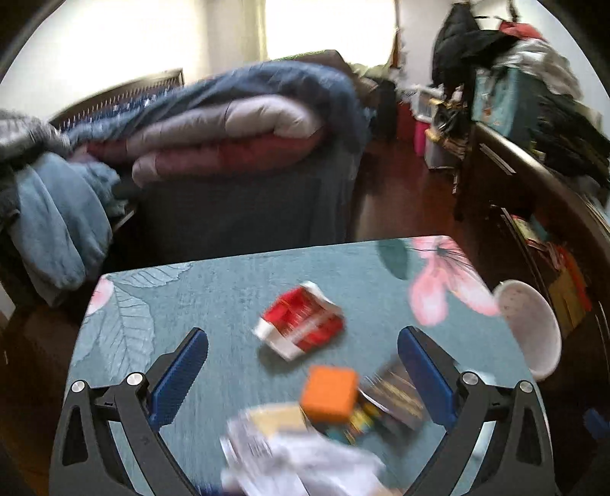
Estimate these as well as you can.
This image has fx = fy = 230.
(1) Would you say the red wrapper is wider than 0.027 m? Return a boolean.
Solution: true
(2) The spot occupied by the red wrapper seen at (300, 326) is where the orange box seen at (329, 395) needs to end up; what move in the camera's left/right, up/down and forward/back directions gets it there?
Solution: 0.020 m left, 0.037 m up, 0.055 m forward
